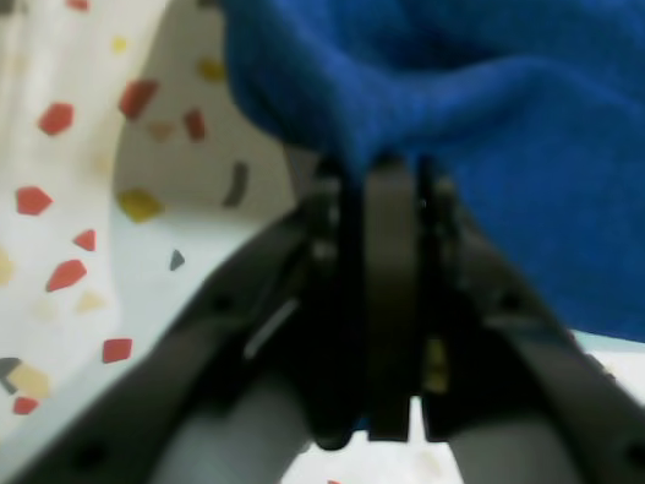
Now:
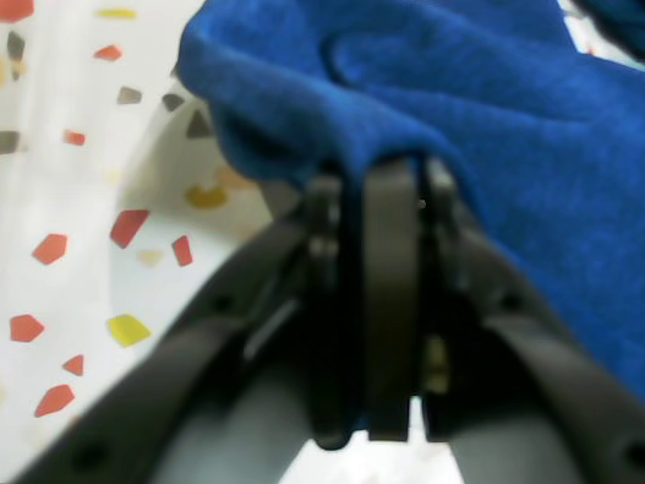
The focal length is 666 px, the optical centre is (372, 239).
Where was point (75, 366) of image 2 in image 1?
[86, 241]
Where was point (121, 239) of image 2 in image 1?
[130, 112]
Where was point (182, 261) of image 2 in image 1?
[195, 135]
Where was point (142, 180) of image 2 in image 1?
[151, 52]
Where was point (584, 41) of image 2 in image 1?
out of view
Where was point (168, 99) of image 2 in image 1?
out of view
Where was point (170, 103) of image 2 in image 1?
out of view
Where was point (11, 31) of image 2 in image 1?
out of view
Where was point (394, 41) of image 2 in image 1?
out of view
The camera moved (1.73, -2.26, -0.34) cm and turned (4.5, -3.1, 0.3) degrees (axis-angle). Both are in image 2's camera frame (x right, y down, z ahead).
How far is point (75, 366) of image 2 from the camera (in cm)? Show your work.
Same point in image 1: (86, 241)
Lens distortion: small
Corrected for the turn = (86, 241) rotated by (-4.5, 3.1, -0.3) degrees = (127, 294)
Disparity in y = 294 - 366 = -72 px
Pixels from centre = 294 - 239 = 55 px
Depth = (focal length · move down - pixels from centre · move ahead) / disparity = (666 · (-2.26) - 55 · (-0.34)) / (-72) = (-1505.16 - (-18.7)) / (-72) = -1486.46 / (-72) = 20.6 cm
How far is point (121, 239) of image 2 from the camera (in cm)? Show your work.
Same point in image 1: (130, 112)
Lens distortion: small
Corrected for the turn = (130, 112) rotated by (-4.5, 3.1, -0.3) degrees = (172, 168)
Disparity in y = 168 - 239 = -71 px
Pixels from centre = 168 - 239 = -71 px
Depth = (focal length · move down - pixels from centre · move ahead) / disparity = (666 · (-2.26) - (-71) · (-0.34)) / (-71) = (-1505.16 - 24.14) / (-71) = -1529.3 / (-71) = 21.5 cm
